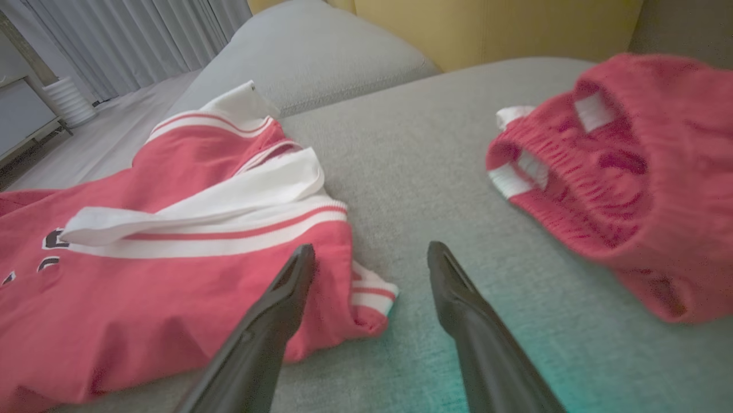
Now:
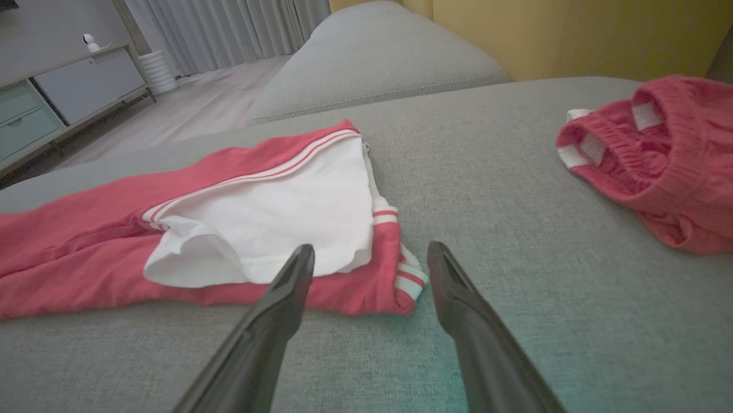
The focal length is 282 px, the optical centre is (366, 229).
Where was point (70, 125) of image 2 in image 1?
out of view
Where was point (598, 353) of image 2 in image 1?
out of view
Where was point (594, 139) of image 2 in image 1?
[534, 157]
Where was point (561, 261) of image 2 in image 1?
hidden
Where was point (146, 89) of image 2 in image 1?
[59, 122]
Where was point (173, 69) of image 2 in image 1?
[89, 95]
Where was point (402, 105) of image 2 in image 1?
[308, 121]
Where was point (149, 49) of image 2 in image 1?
[55, 77]
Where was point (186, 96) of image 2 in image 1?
[106, 123]
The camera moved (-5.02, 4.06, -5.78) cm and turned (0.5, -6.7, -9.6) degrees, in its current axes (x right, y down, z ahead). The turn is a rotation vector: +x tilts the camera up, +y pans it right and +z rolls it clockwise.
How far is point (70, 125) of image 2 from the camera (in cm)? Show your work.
Same point in image 1: out of view, so can't triangulate
Estimated depth ≈ 179.3 cm
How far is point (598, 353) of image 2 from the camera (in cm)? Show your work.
Same point in image 1: out of view, so can't triangulate
Estimated depth ≈ 11.4 cm
